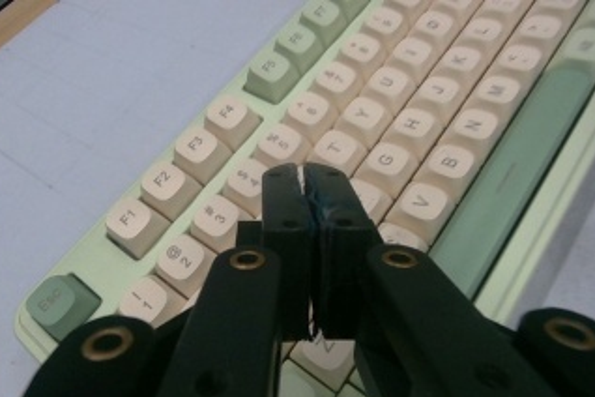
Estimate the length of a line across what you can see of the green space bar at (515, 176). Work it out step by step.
Physical span ≈ 1.6 cm
Edge pixels: (489, 161), (534, 188)
Span in pixels = √((534 - 489)² + (188 - 161)²) = 52 px
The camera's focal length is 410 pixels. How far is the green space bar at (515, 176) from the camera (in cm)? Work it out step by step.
Distance from the camera = focal length · physical span / span in pixels = 410 · 1.6 / 52 = 12.6 cm
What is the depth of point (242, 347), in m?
0.057
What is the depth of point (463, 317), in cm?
6.2
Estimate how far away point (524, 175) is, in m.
0.133
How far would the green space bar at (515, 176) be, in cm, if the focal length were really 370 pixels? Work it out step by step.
Distance from the camera = focal length · physical span / span in pixels = 370 · 1.6 / 52 = 11.4 cm
